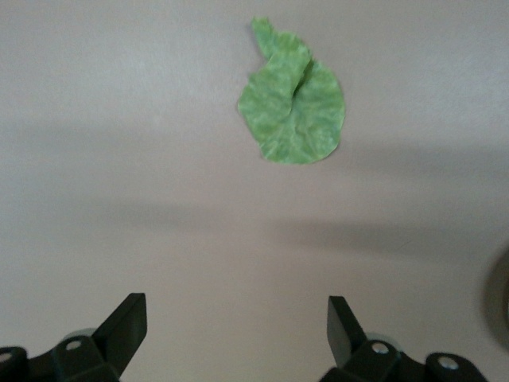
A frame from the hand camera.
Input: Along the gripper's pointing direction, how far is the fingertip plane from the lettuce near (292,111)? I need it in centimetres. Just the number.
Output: 17.1
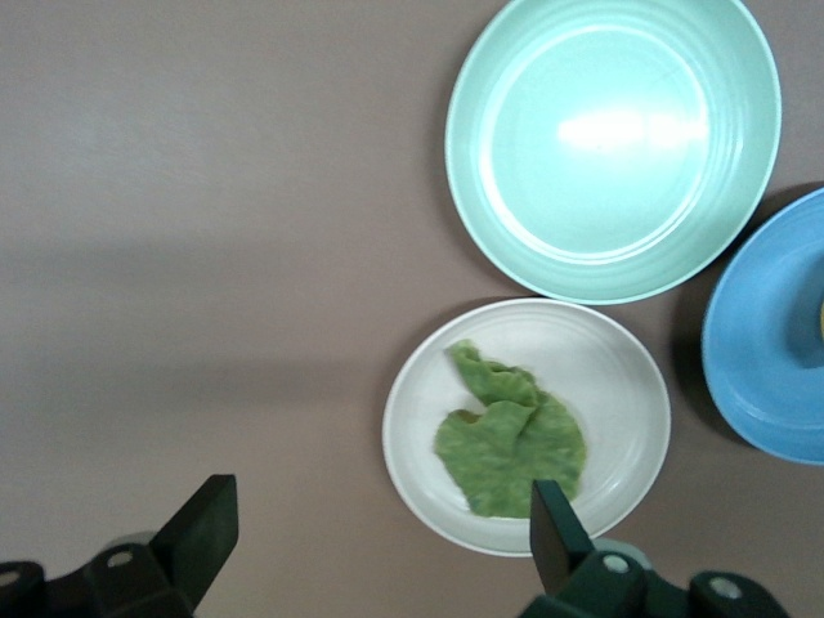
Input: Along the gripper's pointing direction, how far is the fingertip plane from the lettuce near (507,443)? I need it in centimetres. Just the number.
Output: 18.5
